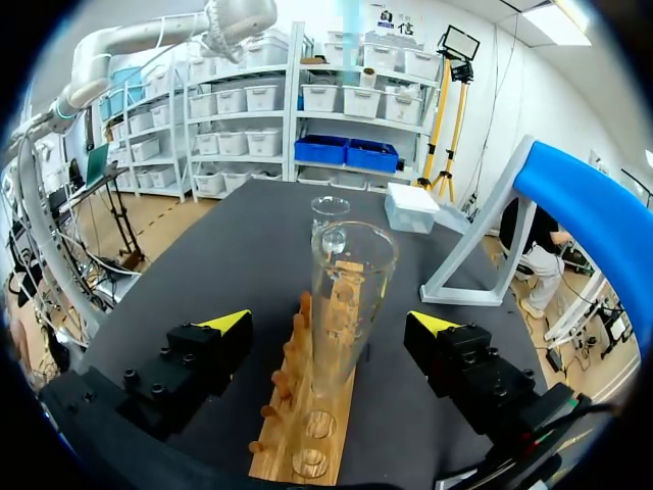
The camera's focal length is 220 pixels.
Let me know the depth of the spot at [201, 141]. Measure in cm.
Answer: About 179.0 centimetres
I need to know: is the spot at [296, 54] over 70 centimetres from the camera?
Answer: Yes
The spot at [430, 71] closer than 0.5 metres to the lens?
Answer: No
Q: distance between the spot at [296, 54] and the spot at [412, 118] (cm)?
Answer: About 106.6 centimetres
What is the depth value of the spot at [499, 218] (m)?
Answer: About 2.100 metres
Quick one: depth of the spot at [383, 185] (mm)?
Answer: About 2092 millimetres
